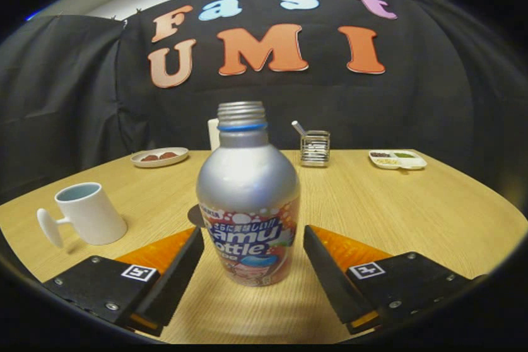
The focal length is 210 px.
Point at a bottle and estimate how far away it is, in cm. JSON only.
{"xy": [248, 185], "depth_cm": 11.6}
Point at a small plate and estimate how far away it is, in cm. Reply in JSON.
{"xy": [136, 156], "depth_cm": 67.3}
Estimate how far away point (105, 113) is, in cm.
83.8
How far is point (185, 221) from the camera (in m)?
0.29
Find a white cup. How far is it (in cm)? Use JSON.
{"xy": [88, 210], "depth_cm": 19.4}
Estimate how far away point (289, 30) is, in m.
0.68
